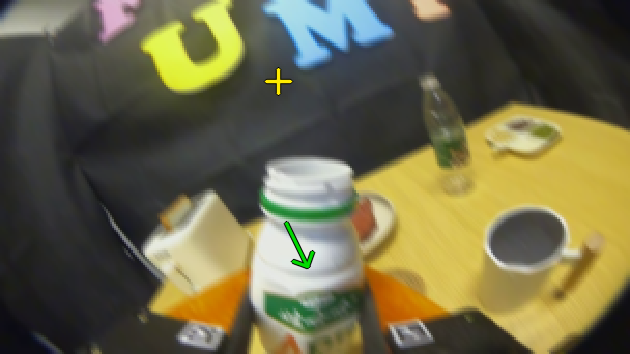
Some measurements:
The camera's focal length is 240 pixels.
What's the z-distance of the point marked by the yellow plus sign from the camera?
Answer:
607 mm, roughly.
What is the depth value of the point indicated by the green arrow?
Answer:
Maybe 92 mm.
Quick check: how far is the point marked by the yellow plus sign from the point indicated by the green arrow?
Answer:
Estimated: 622 mm.
